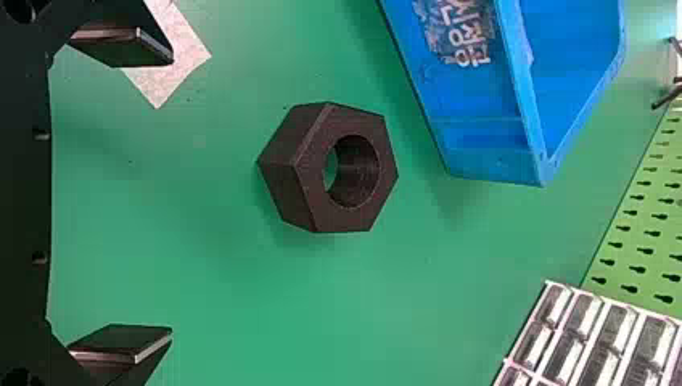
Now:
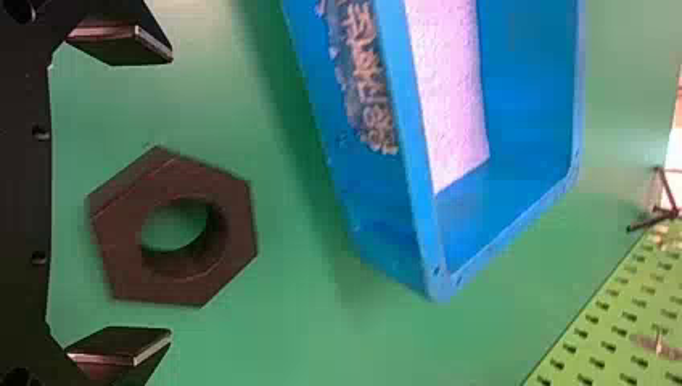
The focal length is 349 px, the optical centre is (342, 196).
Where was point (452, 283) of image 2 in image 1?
[552, 167]
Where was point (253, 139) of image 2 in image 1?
[357, 84]
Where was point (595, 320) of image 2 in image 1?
[641, 197]
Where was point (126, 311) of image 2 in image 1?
[300, 253]
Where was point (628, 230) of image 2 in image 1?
[653, 107]
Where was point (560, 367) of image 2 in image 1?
[619, 245]
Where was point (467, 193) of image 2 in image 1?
hidden
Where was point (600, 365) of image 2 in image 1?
[656, 234]
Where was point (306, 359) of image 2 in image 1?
[427, 273]
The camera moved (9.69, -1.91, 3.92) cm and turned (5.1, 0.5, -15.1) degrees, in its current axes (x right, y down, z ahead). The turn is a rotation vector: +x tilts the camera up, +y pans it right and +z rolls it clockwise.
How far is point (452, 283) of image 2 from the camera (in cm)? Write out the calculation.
Same point in image 1: (552, 167)
Lens distortion: small
Without the rotation = (552, 167) rotated by (-5.1, -0.5, 15.1) degrees = (545, 253)
Parallax in x = 545 - 452 = 93 px
Pixels from centre = 545 - 342 = 203 px
Depth = (focal length * move right - pixels from centre * move ahead) / parallax = (349 * 9.69 - 203 * 3.92) / 93 = (3381.81 - 795.76) / 93 = 2586.05 / 93 = 27.8 cm
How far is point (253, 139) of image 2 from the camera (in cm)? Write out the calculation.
Same point in image 1: (357, 84)
Lens distortion: small
Without the rotation = (357, 84) rotated by (-5.1, -0.5, 15.1) degrees = (378, 124)
Parallax in x = 378 - 253 = 125 px
Pixels from centre = 378 - 342 = 36 px
Depth = (focal length * move right - pixels from centre * move ahead) / parallax = (349 * 9.69 - 36 * 3.92) / 125 = (3381.81 - 141.12) / 125 = 3240.69 / 125 = 25.9 cm
